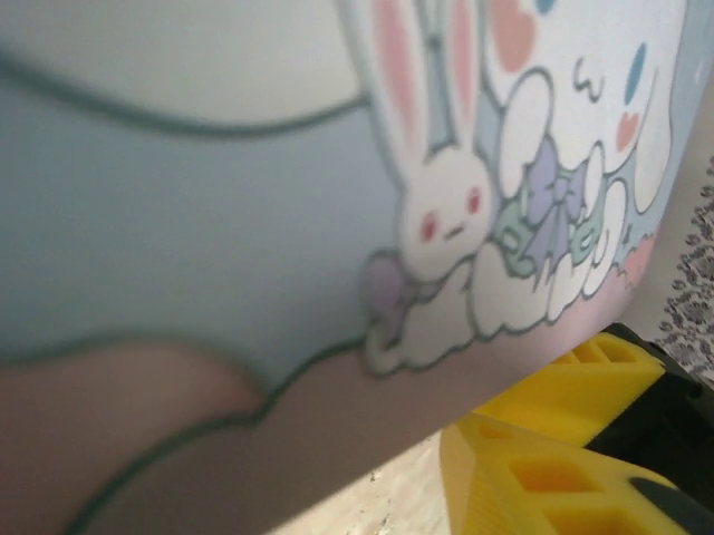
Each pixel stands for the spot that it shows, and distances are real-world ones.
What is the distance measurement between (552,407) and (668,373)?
38 millimetres

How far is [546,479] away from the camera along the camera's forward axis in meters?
0.071

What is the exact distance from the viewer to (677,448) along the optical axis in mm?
144

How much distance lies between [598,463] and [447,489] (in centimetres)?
2.8

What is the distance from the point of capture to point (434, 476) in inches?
9.51

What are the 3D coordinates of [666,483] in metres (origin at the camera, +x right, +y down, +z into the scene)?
(0.046, 0.031, 0.063)

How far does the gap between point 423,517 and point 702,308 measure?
501 mm

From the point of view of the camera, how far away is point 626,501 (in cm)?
5.8

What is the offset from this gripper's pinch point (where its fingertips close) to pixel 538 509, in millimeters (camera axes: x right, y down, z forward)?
(24, -3, -37)

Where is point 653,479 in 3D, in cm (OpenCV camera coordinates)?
(4.5, 3.1, 6.4)

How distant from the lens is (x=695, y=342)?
550 millimetres

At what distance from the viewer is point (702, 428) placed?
139 mm

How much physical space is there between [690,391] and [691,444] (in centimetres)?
1.7

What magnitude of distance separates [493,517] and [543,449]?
0.059 feet

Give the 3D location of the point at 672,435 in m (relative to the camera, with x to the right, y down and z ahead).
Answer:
(0.109, 0.056, 0.147)

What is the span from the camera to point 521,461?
2.77 inches

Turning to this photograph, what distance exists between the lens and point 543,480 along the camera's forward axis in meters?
0.071

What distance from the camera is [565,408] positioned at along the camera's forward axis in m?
0.139

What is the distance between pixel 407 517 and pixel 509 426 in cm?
17.9
